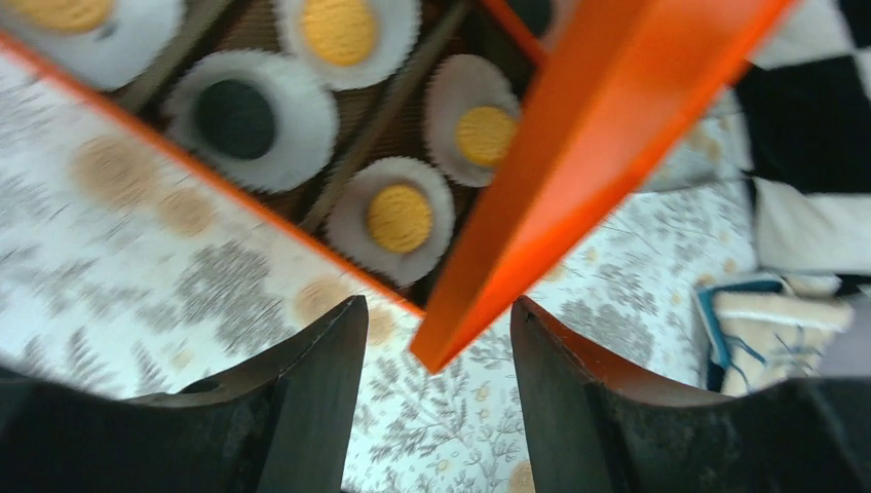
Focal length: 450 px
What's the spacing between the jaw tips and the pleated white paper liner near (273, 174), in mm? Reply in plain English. Straight-line range from the fingertips to the pleated white paper liner near (273, 174): 176 millimetres.
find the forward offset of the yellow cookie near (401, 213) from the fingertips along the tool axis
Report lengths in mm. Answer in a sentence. In the gripper's forward direction, the gap from the tips to the yellow cookie near (401, 213) measures 140 millimetres.
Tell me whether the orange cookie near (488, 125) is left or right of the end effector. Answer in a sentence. In the photo, the orange cookie near (488, 125) is found to the right of the gripper.
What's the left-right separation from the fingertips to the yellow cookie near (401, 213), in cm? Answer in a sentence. I need to move sideways to line up with the yellow cookie near (401, 213), and the move is 2.7 centimetres to the left.
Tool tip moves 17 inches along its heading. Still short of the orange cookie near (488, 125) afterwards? No.
